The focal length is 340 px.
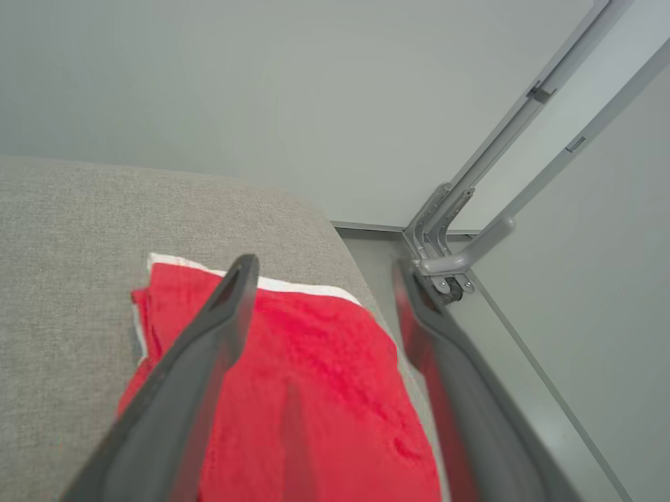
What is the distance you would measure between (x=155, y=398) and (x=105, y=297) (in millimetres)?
153

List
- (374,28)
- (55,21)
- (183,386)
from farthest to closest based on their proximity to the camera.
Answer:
1. (374,28)
2. (55,21)
3. (183,386)

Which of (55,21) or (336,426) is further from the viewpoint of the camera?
(55,21)

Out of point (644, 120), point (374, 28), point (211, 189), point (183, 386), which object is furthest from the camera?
point (644, 120)

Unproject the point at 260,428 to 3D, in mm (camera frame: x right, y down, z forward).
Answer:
(-38, 91, 174)

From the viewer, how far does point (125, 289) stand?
191 mm

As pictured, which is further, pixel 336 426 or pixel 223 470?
pixel 336 426

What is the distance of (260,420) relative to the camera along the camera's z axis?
0.579 ft

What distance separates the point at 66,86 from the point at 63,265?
36.6 cm

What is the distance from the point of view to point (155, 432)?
58 mm

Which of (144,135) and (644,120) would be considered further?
(644,120)

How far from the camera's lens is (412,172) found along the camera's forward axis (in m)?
0.72

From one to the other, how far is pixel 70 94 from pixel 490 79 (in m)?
0.65

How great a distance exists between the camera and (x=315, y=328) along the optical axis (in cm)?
22.4

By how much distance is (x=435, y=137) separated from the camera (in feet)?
2.19

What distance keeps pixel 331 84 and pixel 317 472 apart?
0.51m

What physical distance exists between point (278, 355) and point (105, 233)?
0.13 metres

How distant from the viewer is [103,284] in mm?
187

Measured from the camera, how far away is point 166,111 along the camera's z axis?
0.48 metres

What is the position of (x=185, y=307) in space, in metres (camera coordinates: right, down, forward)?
(-0.087, 0.032, 0.197)

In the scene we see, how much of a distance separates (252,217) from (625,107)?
2.477ft

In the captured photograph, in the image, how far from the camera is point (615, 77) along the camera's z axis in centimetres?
68.3

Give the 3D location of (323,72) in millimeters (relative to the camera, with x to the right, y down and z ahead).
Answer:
(-17, -267, 505)
